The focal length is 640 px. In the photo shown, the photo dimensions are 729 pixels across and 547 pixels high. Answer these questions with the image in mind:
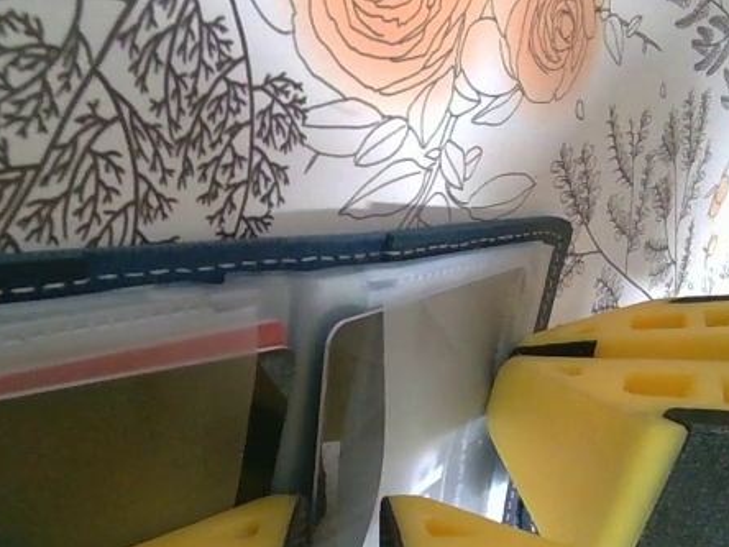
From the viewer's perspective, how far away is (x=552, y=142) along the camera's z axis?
126mm

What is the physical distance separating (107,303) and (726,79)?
0.582 feet

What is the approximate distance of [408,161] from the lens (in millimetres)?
98

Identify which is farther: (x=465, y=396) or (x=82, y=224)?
(x=465, y=396)

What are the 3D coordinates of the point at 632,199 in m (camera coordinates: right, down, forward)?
(0.066, -0.018, 0.160)

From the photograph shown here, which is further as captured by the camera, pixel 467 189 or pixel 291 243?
pixel 467 189

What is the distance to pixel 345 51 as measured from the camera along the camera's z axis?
83mm

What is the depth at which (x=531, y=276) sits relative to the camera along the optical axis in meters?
0.131

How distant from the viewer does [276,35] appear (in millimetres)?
75

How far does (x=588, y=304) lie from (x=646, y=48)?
60 mm

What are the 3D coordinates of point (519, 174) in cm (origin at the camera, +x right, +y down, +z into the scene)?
(2.9, -1.8, 12.1)

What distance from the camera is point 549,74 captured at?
0.386 ft

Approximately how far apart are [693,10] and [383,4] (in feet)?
0.335

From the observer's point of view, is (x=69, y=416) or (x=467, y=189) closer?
(x=69, y=416)

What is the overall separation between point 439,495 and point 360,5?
8.7 centimetres

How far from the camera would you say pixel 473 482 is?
132 millimetres

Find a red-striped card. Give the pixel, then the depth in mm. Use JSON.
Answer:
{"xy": [114, 362], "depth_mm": 65}

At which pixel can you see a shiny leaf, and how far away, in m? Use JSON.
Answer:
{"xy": [357, 419], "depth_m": 0.094}

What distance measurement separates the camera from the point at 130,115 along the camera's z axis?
66mm
